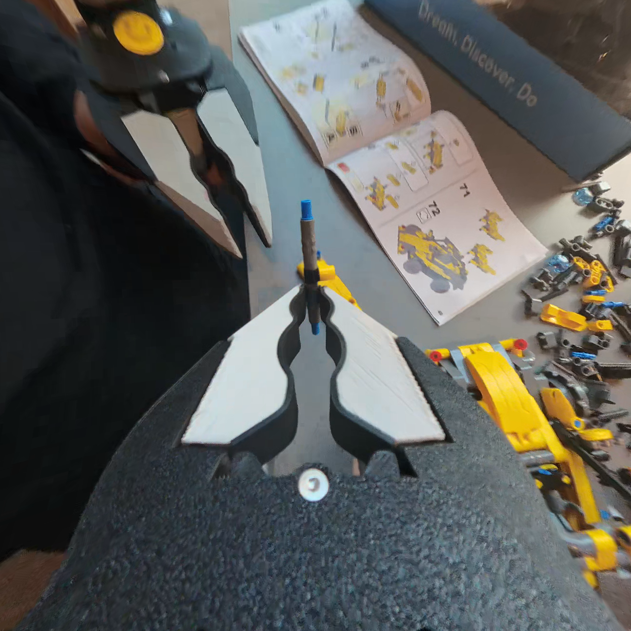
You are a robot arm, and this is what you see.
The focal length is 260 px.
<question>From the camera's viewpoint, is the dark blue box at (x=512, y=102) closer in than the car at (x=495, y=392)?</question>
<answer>Nope.</answer>
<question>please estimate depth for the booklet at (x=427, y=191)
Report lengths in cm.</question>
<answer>24.1</answer>
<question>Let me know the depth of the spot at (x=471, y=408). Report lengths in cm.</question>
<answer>7.2</answer>
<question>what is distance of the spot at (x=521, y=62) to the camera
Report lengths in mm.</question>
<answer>231</answer>
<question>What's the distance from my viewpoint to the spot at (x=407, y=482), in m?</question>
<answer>0.052</answer>
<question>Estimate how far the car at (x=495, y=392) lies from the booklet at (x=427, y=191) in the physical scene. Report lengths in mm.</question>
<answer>179</answer>
